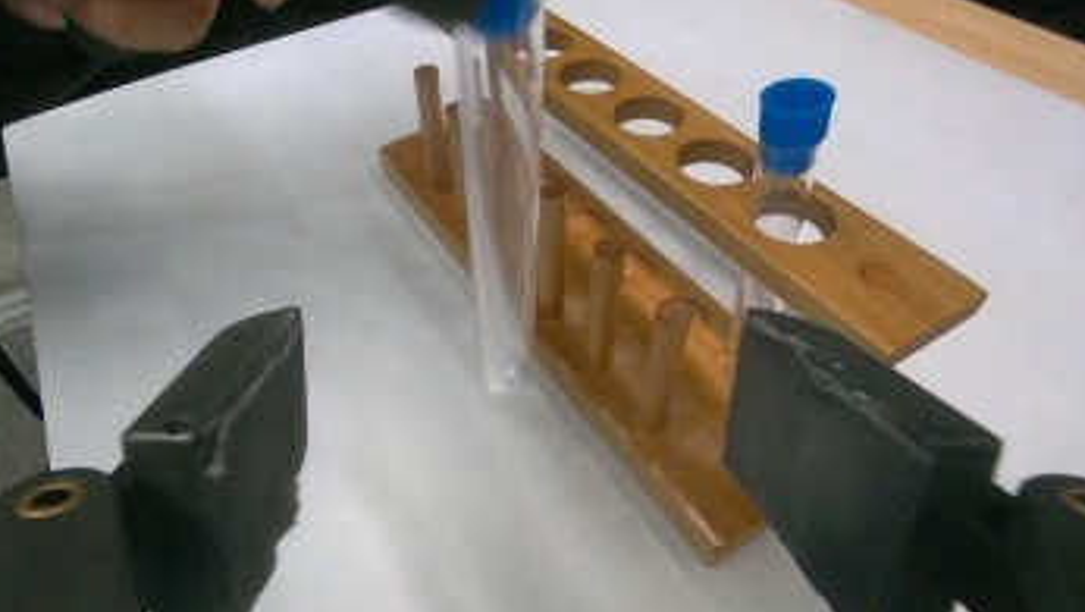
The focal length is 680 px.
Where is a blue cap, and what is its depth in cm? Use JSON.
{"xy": [794, 98], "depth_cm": 16.2}
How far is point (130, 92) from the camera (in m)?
0.434
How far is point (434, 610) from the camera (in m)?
0.210
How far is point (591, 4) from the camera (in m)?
0.456
